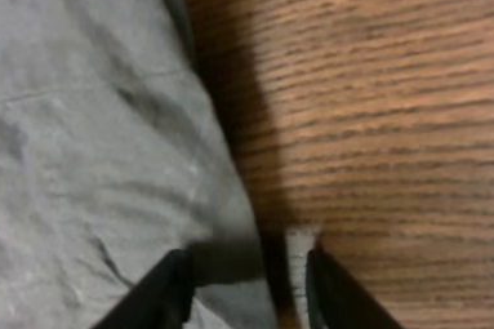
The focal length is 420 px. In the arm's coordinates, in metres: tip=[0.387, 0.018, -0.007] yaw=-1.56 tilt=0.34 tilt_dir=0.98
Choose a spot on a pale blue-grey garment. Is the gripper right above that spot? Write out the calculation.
Pale blue-grey garment: pixel (38, 169)
Spot straight below the gripper: (249, 270)
Error right in the image: about -0.054 m
Error up in the image: about 0.020 m
Image right, in the arm's axes = (cos(yaw), sin(yaw)) = (cos(-1.56), sin(-1.56)) = (0.011, -1.000)
Image up, in the arm's axes = (-sin(yaw), cos(yaw)) = (1.000, 0.011)
Move = error right * image right + error up * image up = -0.054 * (0.011, -1.000) + 0.020 * (1.000, 0.011) = (0.019, 0.054) m
New position = tip + move = (0.387, 0.018) + (0.019, 0.054) = (0.406, 0.072) m
Distance to move = sqrt(0.019^2 + 0.054^2) = 0.057 m
Lined up (within 0.02 m)? 0.057 >= 0.02, so no
